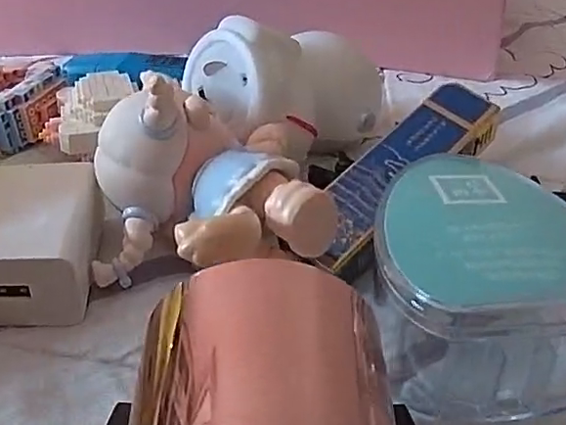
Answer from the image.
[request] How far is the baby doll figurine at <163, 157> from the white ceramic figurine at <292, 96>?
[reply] 0.04 metres
